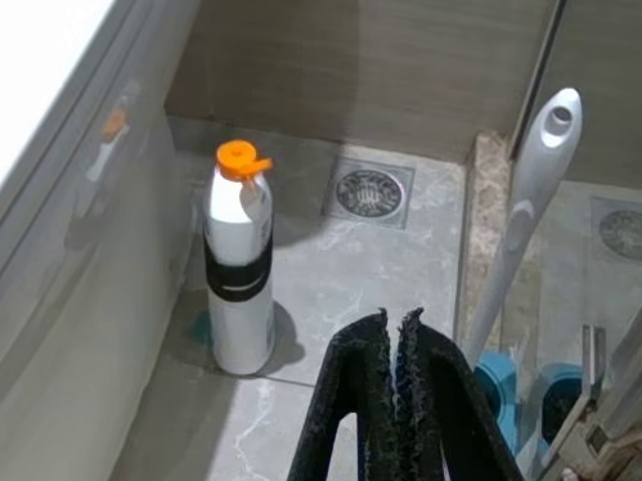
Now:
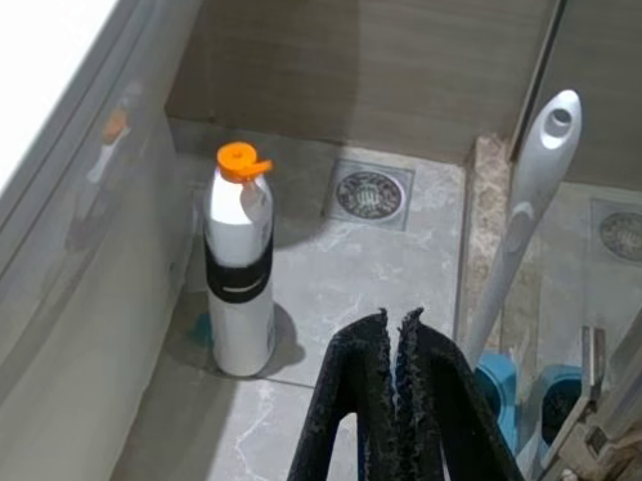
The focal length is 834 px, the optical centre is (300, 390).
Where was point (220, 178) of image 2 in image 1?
[220, 176]
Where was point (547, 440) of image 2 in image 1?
[547, 439]
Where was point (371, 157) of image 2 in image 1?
[371, 155]
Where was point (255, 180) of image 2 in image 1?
[254, 178]
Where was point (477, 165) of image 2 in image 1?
[478, 163]
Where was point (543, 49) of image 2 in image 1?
[543, 47]
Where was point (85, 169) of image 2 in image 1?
[84, 167]
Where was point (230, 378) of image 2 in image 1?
[230, 377]
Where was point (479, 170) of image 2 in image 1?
[479, 168]
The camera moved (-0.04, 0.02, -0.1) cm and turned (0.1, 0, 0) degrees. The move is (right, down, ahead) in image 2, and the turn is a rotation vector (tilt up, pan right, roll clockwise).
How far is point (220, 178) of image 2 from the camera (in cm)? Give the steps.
Match in image 1: (220, 176)
Lens distortion: small
With the camera's turn undone = (220, 176) rotated by (-0.1, 0, 0) degrees = (220, 178)
Disparity in x = 220 - 220 = 0 px, too small to triangulate
Depth ≈ 65.5 cm
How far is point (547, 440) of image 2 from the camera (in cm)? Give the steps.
Match in image 1: (547, 439)
Lens distortion: small
With the camera's turn undone = (547, 439) rotated by (-0.1, 0, 0) degrees = (547, 440)
Disparity in x = 547 - 547 = 0 px, too small to triangulate
Depth ≈ 55.0 cm
